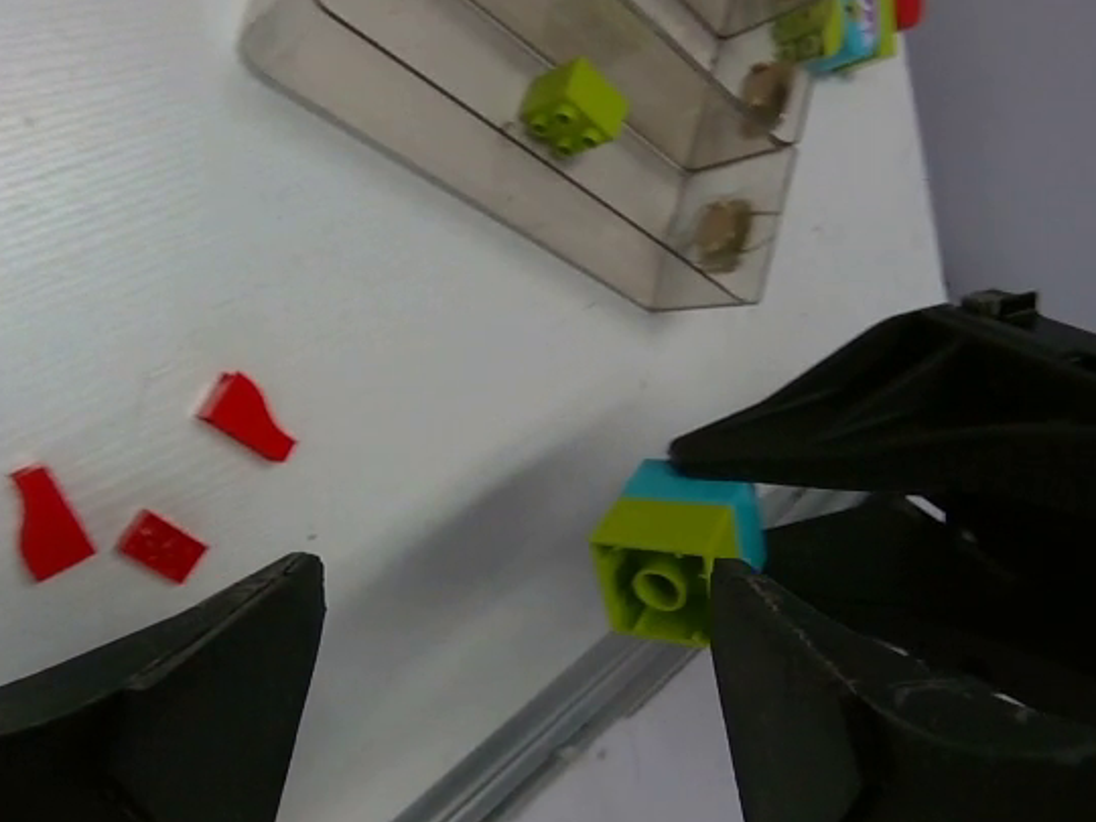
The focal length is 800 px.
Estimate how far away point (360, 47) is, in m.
0.31
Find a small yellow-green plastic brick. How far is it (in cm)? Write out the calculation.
Location: (571, 110)
Edges: (540, 77), (603, 140)
Apparent span = sqrt((603 - 540)^2 + (140 - 77)^2) = 89 px
Actual span ≈ 3.9 cm
Distance = focal length * actual span / apparent span = 800 * 3.9 / 89 = 35.1 cm
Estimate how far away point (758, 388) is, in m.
0.48
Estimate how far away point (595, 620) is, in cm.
41.0
